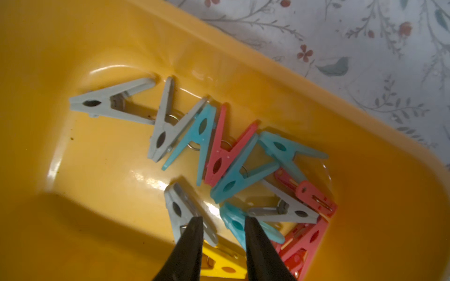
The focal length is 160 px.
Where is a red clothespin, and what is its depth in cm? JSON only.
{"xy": [308, 193], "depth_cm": 11.2}
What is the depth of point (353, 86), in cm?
13.5
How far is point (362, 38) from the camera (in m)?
0.131
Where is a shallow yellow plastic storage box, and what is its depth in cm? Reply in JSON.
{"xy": [85, 217], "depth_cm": 12.4}
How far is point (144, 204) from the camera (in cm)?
12.7
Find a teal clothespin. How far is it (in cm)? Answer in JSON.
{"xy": [197, 135], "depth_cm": 11.4}
